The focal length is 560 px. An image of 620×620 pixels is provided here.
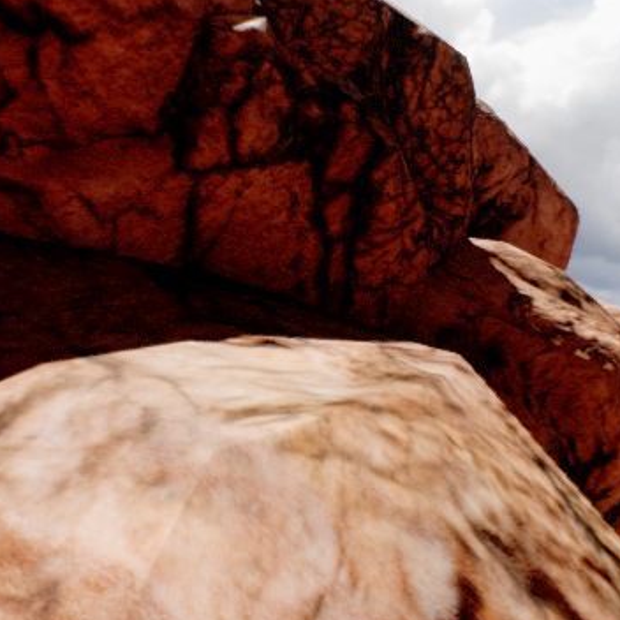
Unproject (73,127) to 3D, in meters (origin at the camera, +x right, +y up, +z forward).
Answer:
(-4.01, 3.11, 9.01)

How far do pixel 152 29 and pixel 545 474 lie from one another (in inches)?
347

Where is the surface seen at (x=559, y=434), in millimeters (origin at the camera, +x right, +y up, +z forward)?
(6071, -2929, 14682)

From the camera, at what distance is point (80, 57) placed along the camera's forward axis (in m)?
8.75

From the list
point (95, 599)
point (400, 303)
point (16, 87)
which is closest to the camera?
point (95, 599)

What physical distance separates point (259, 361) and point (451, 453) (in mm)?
1994

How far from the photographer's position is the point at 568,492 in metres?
6.07

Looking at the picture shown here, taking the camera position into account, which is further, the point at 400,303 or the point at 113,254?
the point at 400,303

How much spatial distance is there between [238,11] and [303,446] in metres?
9.75

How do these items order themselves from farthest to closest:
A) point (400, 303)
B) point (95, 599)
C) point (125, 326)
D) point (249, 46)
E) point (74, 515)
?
point (400, 303)
point (249, 46)
point (125, 326)
point (74, 515)
point (95, 599)

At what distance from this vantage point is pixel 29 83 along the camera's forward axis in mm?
8571

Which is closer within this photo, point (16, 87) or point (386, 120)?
point (16, 87)

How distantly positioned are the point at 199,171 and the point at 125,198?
55.5 inches

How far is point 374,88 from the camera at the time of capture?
12.1m

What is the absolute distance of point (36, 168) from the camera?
28.1 feet

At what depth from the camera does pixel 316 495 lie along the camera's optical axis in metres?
3.85

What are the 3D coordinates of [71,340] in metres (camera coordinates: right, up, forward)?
(-2.46, -0.29, 5.71)

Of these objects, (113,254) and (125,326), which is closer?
(125,326)

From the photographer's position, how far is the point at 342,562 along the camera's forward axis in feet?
11.7

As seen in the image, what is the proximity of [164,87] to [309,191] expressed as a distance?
347cm

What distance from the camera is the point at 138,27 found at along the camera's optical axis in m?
9.03

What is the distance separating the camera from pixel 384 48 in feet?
42.3

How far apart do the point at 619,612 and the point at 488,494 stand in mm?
1190
